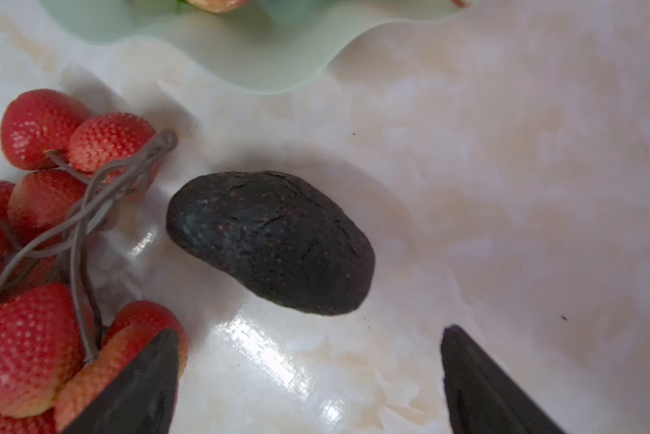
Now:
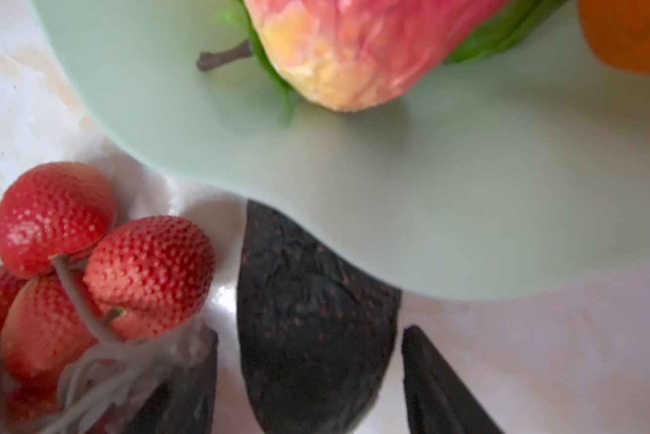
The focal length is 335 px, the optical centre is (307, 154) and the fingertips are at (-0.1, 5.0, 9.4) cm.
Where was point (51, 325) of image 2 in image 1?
[51, 194]
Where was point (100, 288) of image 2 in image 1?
[86, 163]
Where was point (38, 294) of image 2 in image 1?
[37, 178]
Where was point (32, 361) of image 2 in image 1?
[38, 215]
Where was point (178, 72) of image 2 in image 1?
[110, 0]
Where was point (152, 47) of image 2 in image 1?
out of view
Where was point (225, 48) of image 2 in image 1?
out of view
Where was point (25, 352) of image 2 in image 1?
[33, 209]
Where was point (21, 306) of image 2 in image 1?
[25, 184]
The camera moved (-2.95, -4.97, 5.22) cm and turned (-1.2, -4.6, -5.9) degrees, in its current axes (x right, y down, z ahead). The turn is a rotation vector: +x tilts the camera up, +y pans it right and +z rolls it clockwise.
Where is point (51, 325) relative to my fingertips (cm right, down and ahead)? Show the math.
Same point in image 1: (51, 194)
Lens distortion: small
Corrected for the turn = (51, 194) rotated by (1.2, 4.6, 5.9) degrees = (89, 161)
Disparity in y = 161 - 325 = -164 px
Pixels from centre = 161 - 154 = 7 px
Depth = (focal length · move down - pixels from centre · move ahead) / disparity = (335 · (-4.97) - 7 · 5.22) / (-164) = (-1664.95 - 36.54) / (-164) = -1701.49 / (-164) = 10.4 cm
Right of the camera ≈ -8.0 cm
Down from the camera ≈ 5.0 cm
From the fingertips = (right, down, depth) - fingertips = (-8.0, 5.0, 10.4) - (-0.1, 5.0, 9.4) = (-7.9, 0.0, 1.0) cm
Between the fingers? no
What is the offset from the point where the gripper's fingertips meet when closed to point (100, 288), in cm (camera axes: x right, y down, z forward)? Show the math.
Same point in image 1: (86, 163)
Lens distortion: small
Corrected for the turn = (86, 163) rotated by (1.2, 4.6, 5.9) degrees = (123, 135)
Disparity in y = 135 - 288 = -153 px
Pixels from centre = 135 - 154 = -19 px
Depth = (focal length · move down - pixels from centre · move ahead) / disparity = (335 · (-4.97) - (-19) · 5.22) / (-153) = (-1664.95 - (-99.18)) / (-153) = -1565.77 / (-153) = 10.2 cm
Right of the camera ≈ -6.3 cm
Down from the camera ≈ 3.8 cm
From the fingertips = (right, down, depth) - fingertips = (-6.3, 3.8, 10.2) - (-0.1, 5.0, 9.4) = (-6.2, -1.2, 0.8) cm
Between the fingers? no
